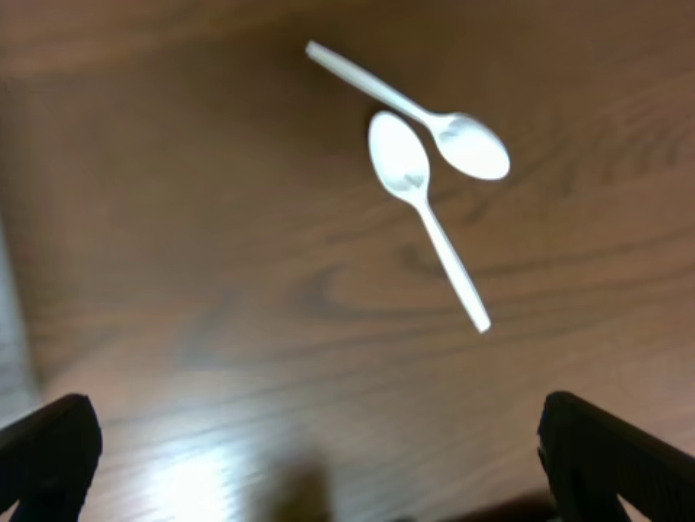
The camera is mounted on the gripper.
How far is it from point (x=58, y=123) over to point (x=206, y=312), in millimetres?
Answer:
165mm
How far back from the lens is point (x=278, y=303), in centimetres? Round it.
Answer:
33cm
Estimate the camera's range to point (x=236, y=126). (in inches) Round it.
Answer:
13in
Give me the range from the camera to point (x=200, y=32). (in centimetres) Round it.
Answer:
32cm
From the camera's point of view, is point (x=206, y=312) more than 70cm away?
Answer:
no
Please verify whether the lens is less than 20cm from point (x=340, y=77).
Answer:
no
